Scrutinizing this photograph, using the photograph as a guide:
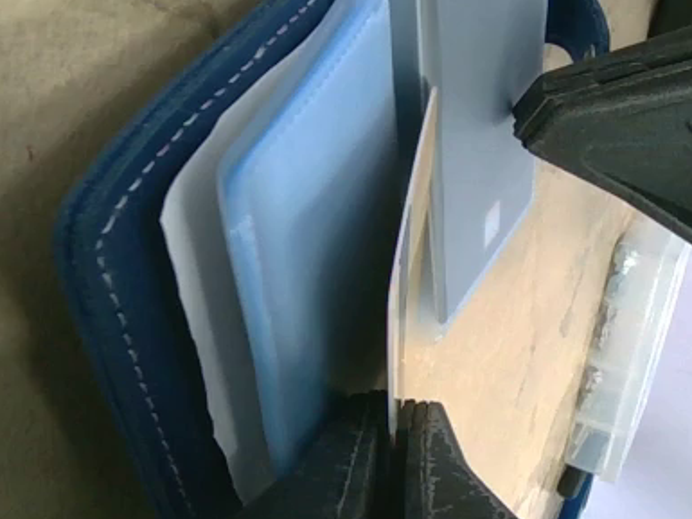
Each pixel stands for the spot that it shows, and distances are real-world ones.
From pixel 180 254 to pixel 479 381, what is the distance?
21.1 cm

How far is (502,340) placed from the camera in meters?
0.31

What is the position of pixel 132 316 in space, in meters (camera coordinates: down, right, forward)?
(0.007, -0.024, 0.093)

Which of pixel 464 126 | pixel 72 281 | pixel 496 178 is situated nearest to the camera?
pixel 72 281

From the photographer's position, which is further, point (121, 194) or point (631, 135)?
point (631, 135)

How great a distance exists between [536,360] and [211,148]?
31.8 cm

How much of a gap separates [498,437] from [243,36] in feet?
0.93

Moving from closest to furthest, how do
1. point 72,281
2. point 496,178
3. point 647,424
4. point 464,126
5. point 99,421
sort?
point 72,281 < point 99,421 < point 464,126 < point 496,178 < point 647,424

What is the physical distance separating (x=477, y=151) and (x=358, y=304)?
2.11 inches

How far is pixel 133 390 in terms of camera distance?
97 mm

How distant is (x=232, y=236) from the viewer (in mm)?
94

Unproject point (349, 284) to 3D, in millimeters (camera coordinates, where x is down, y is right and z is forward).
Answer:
(4, 1, 129)

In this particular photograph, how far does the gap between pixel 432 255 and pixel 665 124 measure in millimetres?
61

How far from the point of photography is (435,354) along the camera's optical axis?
0.761ft

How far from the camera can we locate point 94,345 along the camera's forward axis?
92 millimetres

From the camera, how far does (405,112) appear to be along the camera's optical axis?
0.452 feet

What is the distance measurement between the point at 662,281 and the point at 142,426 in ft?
1.61

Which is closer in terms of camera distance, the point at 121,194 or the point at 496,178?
the point at 121,194

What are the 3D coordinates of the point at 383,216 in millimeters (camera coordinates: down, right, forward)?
(-8, 7, 139)

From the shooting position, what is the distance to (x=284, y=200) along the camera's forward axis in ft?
0.34

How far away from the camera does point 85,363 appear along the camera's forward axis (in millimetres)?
103

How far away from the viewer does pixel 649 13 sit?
402mm

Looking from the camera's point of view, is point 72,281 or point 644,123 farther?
point 644,123
